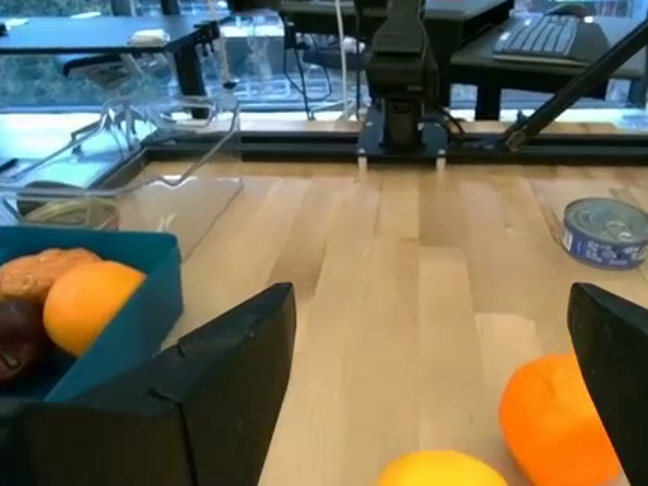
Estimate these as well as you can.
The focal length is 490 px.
Is the orange fruit at pixel (92, 291) still farther away than 8.6 cm along the line the tool tip is pointing? Yes or no? yes
Is the yellow fruit at pixel (429, 464) still farther away than 6 cm along the line the tool tip is pointing? Yes or no? yes
Is the can at pixel (609, 229) still farther away than 82 cm along the line the tool tip is pointing? Yes or no? no
Left or right of the claw is the orange fruit at pixel (92, 291)? left
Estimate the sideways and vertical offset of the yellow fruit at pixel (429, 464) from the gripper's line of sight. Use cm. 1.4 right, 15.1 down
Gripper needs to go left or right to reach the can at pixel (609, 229)? right
